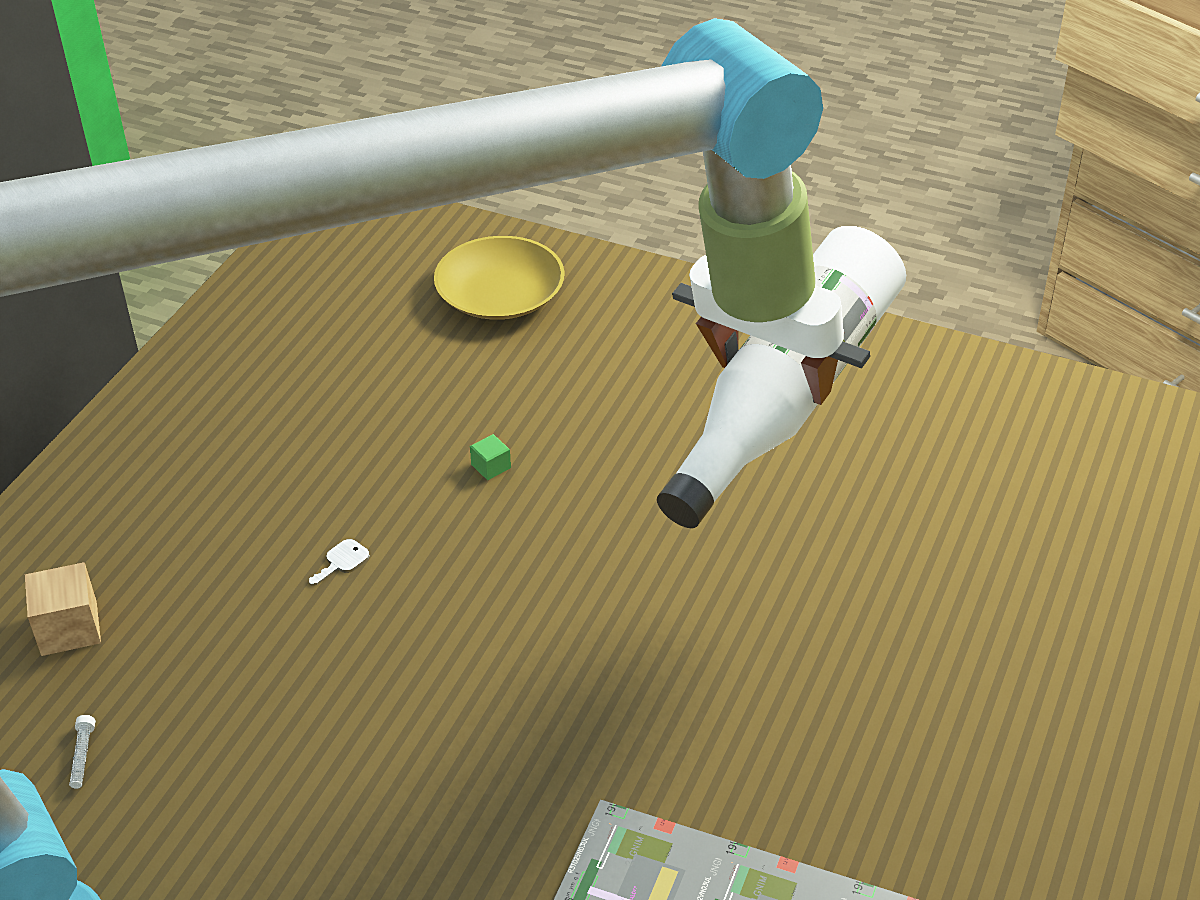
> From the cube at [490, 457], how far is the bolt at [81, 749]? Measure in metres. Round it.
0.4
> Not the pixel distance, the real one: how far is the key at [342, 560] from the bottle at [776, 377]? Measure in metres. Round it.
0.4
> Calculate the distance from the point at [988, 519] to the point at [798, 171]. Measure in metres. Round it.
1.9
> Depth reading at the point at [988, 519]? Measure in metres. Round it.
1.3
> I need to know which is nearer the camera, the bottle at [776, 377] or the cube at [490, 457].
bottle
> Next, the distance between the point at [66, 495] and the point at [1035, 702]. Measure in metres. Round it.
0.7
